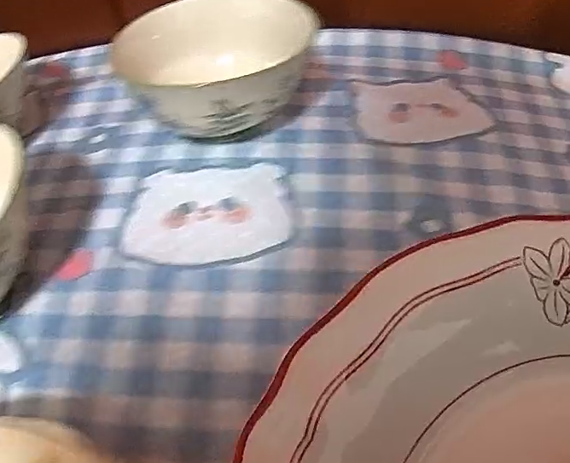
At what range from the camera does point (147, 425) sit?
0.221m

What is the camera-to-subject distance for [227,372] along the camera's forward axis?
237 millimetres

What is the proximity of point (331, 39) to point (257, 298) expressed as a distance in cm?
25.6

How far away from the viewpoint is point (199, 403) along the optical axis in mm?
227

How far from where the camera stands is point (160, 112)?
0.292 m

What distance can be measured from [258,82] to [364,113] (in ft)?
0.346

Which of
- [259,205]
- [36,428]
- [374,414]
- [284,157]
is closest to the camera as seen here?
[374,414]

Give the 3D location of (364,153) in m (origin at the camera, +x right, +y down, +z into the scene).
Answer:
(0.049, -0.050, 0.328)

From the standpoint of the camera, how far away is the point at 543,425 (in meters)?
0.121

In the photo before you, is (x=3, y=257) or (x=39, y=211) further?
(x=39, y=211)

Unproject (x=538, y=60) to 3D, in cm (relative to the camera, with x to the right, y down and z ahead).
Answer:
(20.7, -15.7, 40.0)

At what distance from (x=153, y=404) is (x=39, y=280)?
0.359 ft

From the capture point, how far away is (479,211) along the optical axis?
0.967 ft

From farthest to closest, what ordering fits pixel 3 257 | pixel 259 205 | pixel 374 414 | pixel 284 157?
1. pixel 284 157
2. pixel 259 205
3. pixel 3 257
4. pixel 374 414

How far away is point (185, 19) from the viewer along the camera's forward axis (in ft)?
1.114

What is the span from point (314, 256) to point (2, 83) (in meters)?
0.233

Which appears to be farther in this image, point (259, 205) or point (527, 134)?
point (527, 134)

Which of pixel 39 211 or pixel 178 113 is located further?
pixel 39 211

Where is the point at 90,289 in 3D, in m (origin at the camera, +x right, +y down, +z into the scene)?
(-0.106, 0.027, 0.272)

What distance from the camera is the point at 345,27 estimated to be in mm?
433

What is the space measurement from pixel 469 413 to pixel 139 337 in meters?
0.177

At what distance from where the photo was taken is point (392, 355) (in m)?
0.117
